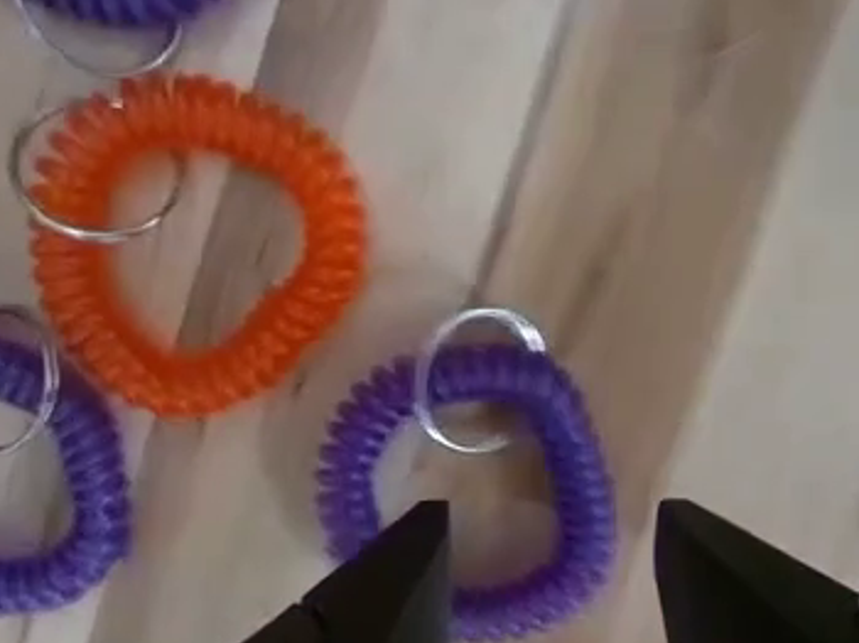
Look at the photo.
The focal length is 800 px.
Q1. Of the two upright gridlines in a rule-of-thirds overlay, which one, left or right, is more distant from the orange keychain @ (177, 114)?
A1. right

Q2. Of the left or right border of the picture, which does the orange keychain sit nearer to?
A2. left

